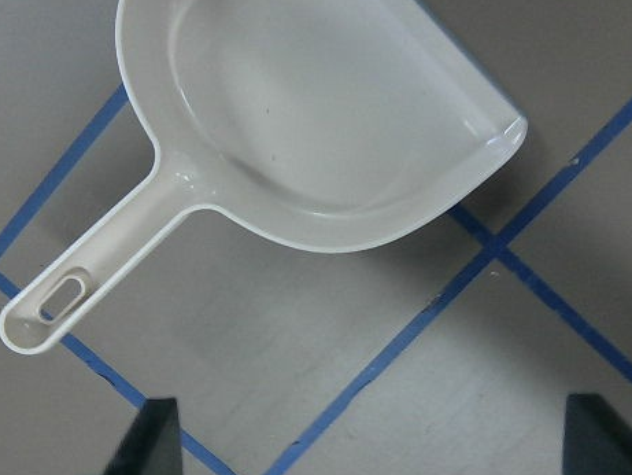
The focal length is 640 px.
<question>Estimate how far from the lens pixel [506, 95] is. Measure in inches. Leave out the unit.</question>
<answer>15.3</answer>
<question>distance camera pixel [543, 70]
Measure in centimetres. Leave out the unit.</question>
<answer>38.6</answer>
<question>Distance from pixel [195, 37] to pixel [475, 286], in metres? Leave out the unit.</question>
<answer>0.233</answer>
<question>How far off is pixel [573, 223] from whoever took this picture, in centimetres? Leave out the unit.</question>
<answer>39.9</answer>
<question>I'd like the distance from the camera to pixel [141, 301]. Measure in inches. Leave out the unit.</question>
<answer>16.8</answer>
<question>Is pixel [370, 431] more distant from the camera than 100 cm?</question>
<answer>Nope.</answer>
